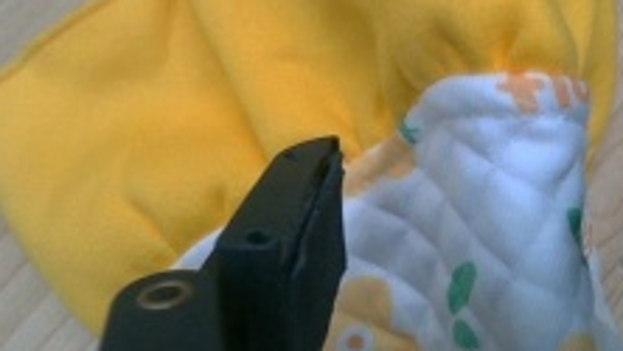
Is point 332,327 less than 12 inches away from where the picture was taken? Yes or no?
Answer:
yes
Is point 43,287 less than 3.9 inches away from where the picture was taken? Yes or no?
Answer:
no
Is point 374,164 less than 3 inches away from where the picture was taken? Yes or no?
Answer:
no
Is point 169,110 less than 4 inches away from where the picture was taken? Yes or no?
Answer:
no
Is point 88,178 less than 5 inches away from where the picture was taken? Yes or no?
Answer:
no
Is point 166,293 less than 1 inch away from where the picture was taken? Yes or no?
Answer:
no
